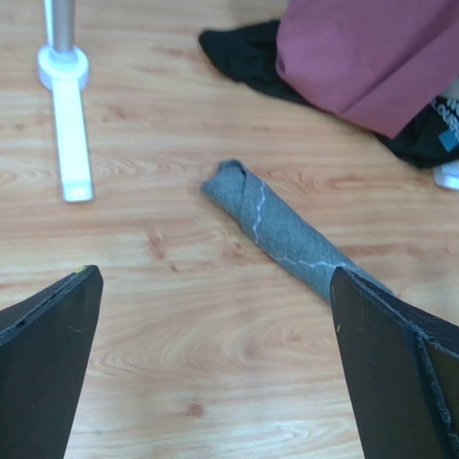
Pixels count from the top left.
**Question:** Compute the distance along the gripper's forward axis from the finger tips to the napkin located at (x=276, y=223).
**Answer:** Something like 22.4 centimeters.

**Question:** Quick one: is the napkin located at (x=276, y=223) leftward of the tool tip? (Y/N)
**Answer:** N

